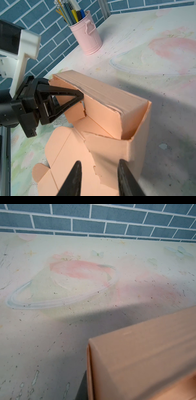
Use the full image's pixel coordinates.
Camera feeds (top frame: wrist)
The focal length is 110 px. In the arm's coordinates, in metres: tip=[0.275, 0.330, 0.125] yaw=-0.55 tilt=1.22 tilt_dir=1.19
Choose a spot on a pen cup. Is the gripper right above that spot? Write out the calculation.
Pen cup: pixel (87, 37)
Where the gripper would land: (128, 183)
Gap right in the picture ~ -0.064 m
Gap up in the picture ~ 0.432 m
Picture right, in the arm's axes = (cos(yaw), sin(yaw)) = (cos(-0.55), sin(-0.55)) = (0.853, -0.523)
Picture up, in the arm's axes = (-sin(yaw), cos(yaw)) = (0.523, 0.853)
Move = gap right * picture right + gap up * picture up = -0.064 * (0.853, -0.523) + 0.432 * (0.523, 0.853) = (0.171, 0.402) m
New position = tip + move = (0.275, 0.330) + (0.171, 0.402) = (0.446, 0.732) m
Distance to move = sqrt(0.171**2 + 0.402**2) = 0.437 m
Lined up (within 0.02 m)? 0.437 >= 0.02, so no
